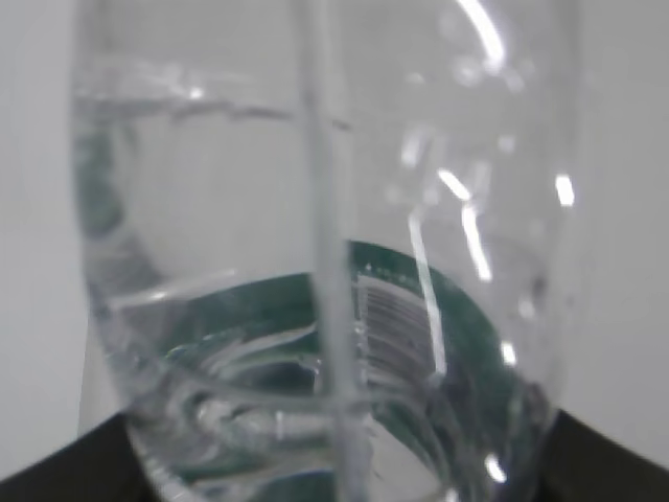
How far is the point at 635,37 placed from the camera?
35.3 cm

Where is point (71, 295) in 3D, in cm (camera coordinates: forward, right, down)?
(43.6, -22.4, 5.4)

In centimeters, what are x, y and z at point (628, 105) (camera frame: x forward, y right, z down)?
(34.8, 19.6, -8.5)

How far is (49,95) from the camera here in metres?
0.433

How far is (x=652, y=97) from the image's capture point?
1.142 ft

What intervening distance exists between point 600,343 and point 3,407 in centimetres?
39.3

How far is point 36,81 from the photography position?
416 mm

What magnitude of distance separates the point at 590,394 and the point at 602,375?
14 millimetres

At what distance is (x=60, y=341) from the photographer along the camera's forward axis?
0.414 m

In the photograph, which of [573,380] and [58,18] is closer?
[573,380]

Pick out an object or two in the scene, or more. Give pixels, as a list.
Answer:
- bottle (313,229)

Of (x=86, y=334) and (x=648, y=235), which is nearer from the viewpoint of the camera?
(x=648, y=235)

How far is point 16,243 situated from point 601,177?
409 mm

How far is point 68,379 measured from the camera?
1.383ft

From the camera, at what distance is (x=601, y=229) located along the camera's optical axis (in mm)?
340

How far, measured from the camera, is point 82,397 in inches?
16.96

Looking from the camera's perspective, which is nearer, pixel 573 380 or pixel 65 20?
pixel 573 380

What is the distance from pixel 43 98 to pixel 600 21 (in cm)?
43.0
